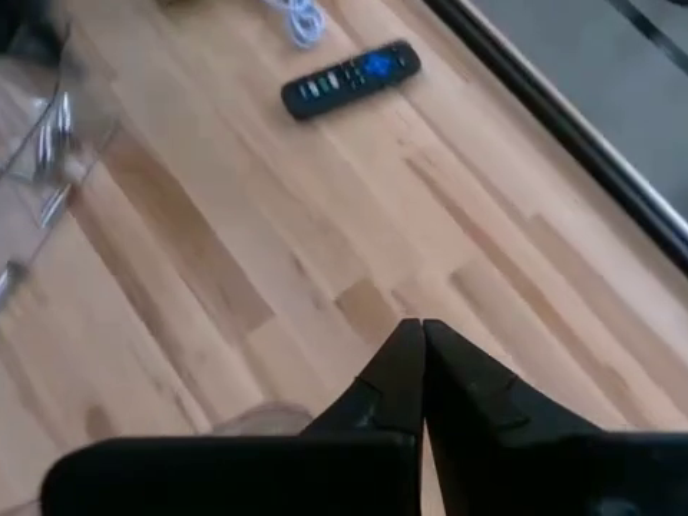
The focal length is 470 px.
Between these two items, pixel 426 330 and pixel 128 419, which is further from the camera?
pixel 128 419

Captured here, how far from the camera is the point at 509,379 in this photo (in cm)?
7.3

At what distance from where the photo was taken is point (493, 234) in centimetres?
41.9

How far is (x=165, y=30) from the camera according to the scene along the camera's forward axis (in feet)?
1.571

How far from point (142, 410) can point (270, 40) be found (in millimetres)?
364

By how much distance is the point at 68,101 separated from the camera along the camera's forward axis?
45.1 centimetres

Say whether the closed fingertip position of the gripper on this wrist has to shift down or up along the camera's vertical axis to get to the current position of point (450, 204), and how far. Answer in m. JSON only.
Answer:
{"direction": "up", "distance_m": 0.069}

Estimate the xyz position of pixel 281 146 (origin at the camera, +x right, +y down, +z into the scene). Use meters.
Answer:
(-0.057, -0.104, 0.442)

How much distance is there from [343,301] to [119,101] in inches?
11.20

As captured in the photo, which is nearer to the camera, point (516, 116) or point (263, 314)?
point (263, 314)

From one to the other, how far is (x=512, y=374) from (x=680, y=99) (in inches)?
79.42

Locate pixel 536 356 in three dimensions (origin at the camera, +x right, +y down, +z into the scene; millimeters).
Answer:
(166, 84, 386)

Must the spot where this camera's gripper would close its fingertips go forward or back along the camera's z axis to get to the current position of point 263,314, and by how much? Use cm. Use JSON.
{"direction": "forward", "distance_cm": 28.6}

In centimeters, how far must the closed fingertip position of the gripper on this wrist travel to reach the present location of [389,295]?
29.4

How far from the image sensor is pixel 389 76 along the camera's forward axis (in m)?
0.448

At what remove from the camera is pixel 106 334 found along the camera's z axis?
1.269 feet

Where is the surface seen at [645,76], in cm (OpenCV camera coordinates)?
(111.0, -66.8, 160.8)

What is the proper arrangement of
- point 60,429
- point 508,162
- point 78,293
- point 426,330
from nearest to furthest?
point 426,330 → point 60,429 → point 78,293 → point 508,162

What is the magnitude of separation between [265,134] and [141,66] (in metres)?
0.142

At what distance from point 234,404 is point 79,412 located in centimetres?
11.5

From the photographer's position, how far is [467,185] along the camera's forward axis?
1.422 ft

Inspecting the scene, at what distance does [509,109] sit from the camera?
18.11 inches

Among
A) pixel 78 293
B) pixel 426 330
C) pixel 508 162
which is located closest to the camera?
pixel 426 330

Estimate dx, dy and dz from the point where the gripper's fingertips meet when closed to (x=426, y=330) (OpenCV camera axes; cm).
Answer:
(-0.2, -0.3, -1.0)

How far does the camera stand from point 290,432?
0.366 metres

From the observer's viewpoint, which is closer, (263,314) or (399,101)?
(263,314)

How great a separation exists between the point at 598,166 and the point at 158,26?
458 mm
